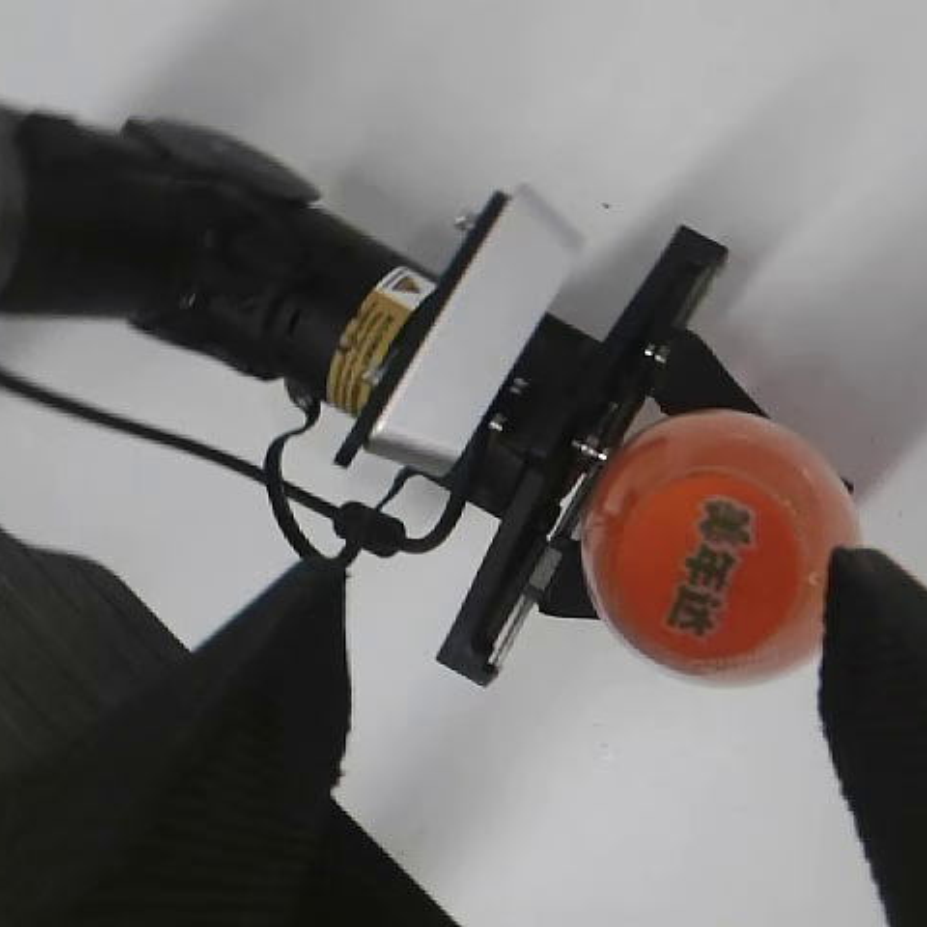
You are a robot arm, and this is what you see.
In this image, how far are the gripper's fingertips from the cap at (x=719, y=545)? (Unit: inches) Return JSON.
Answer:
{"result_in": 1.3}
